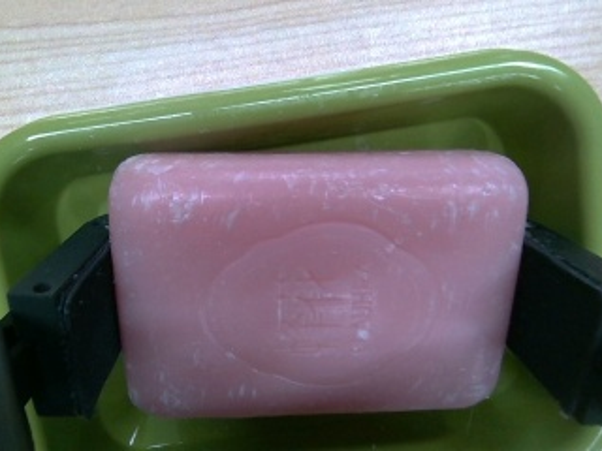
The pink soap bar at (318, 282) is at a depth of seven centimetres.
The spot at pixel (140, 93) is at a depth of eleven centimetres.
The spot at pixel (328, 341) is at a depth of eight centimetres.
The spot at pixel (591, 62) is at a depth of twelve centimetres.
